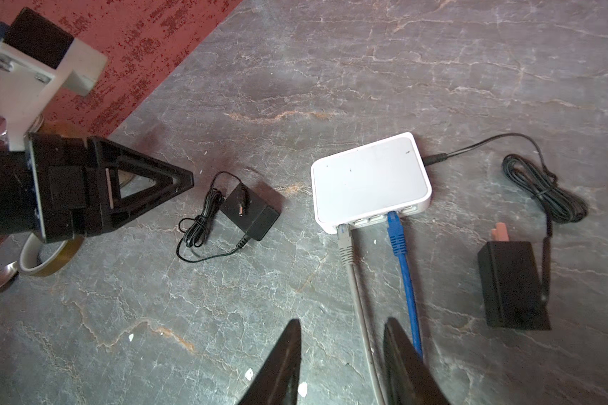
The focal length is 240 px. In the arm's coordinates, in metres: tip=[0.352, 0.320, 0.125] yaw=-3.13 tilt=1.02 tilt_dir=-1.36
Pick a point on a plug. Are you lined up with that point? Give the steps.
Plug: pixel (508, 271)
Where the gripper would land if lowered vertically: (379, 336)
Gap right in the image: about 0.089 m
Gap up in the image: about 0.032 m
Image right, in the arm's axes = (cos(yaw), sin(yaw)) = (cos(-3.13), sin(-3.13)) = (-1.000, -0.012)
Image up, in the arm's axes = (-sin(yaw), cos(yaw)) = (0.012, -1.000)
Move = gap right * image right + gap up * image up = 0.089 * (-1.000, -0.012) + 0.032 * (0.012, -1.000) = (-0.089, -0.033) m
Goal = tip + move = (0.352, 0.320) + (-0.089, -0.033) = (0.263, 0.287) m
Length of the move = sqrt((-0.089)^2 + (-0.033)^2) = 0.095 m
Lined up (within 0.02 m)? 0.095 >= 0.02, so no
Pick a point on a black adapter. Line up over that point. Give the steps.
Black adapter: pixel (246, 209)
Where the gripper would land if lowered vertically: (379, 336)
Gap right in the image: about -0.119 m
Gap up in the image: about 0.106 m
Image right, in the arm's axes = (cos(yaw), sin(yaw)) = (cos(-3.13), sin(-3.13)) = (-1.000, -0.012)
Image up, in the arm's axes = (-sin(yaw), cos(yaw)) = (0.012, -1.000)
Move = gap right * image right + gap up * image up = -0.119 * (-1.000, -0.012) + 0.106 * (0.012, -1.000) = (0.120, -0.105) m
Goal = tip + move = (0.352, 0.320) + (0.120, -0.105) = (0.472, 0.215) m
Length of the move = sqrt(0.120^2 + (-0.105)^2) = 0.159 m
Lined up before the move (within 0.02 m)? 0.159 >= 0.02, so no
